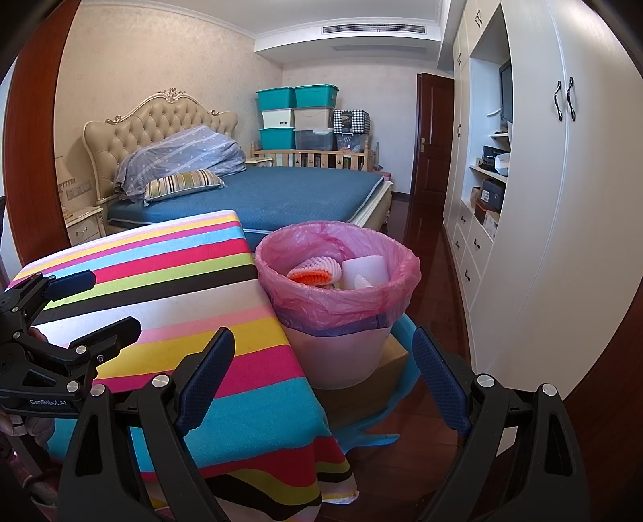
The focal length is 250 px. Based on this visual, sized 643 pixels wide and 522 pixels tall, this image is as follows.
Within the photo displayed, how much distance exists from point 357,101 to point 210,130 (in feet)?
8.377

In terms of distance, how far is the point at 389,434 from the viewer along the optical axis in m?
0.655

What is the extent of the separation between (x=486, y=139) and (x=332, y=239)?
1863 millimetres

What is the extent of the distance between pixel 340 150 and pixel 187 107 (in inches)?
80.12

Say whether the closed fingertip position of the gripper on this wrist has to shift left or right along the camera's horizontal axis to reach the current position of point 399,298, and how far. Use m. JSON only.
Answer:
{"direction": "right", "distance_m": 0.089}

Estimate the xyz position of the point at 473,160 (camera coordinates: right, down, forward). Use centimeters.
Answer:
(118.8, -83.9, 158.8)

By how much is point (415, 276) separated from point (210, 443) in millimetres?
299

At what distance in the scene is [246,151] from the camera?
320.6 cm

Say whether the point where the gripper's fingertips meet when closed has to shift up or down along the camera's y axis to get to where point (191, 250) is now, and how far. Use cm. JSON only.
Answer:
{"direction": "up", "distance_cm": 6.4}

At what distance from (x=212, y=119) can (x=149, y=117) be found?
3.029 ft

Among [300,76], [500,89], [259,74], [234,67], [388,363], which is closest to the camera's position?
[388,363]

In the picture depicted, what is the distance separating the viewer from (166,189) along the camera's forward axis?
1.276m

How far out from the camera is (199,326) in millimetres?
249

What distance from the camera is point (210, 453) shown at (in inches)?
5.19

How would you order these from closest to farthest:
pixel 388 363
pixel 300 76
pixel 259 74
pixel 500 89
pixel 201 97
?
pixel 388 363 < pixel 500 89 < pixel 201 97 < pixel 259 74 < pixel 300 76

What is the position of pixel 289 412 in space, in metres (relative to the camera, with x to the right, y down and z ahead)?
(-0.028, 0.118, 0.174)

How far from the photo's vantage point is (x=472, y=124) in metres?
1.454

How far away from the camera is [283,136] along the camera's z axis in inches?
126.43

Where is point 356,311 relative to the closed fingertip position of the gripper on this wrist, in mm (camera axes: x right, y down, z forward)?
(34, 13, 133)

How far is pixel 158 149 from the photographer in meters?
1.487

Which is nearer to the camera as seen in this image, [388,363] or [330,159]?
[388,363]

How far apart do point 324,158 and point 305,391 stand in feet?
10.958

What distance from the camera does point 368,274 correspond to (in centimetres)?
41.0

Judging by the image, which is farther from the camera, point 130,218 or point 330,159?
point 330,159

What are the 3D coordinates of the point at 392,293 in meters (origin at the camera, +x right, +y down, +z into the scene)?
(0.078, 0.032, 0.277)

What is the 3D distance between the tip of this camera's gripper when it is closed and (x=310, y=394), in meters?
0.098

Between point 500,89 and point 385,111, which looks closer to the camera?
point 500,89
